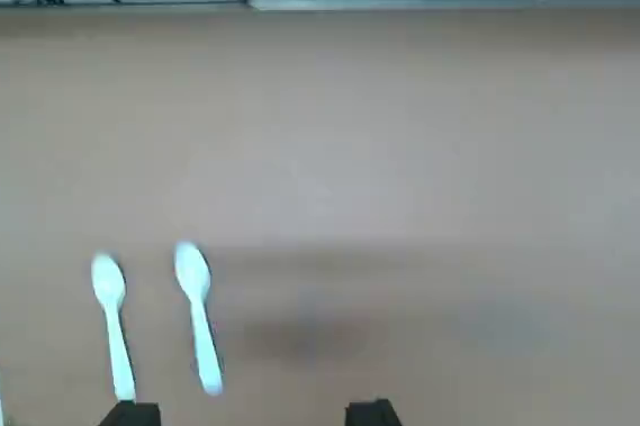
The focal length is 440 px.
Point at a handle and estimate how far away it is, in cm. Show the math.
Pixel: (208, 365)
Opposite edges: (199, 302), (213, 395)
Size in pixels = √((213 - 199)² + (395 - 302)²) = 94 px
Actual size ≈ 10.2 cm
Distance from the camera = focal length × actual size / size in pixels = 440 × 10.2 / 94 = 47.7 cm
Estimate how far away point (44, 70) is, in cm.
43.4
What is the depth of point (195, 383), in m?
0.47
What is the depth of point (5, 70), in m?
0.44
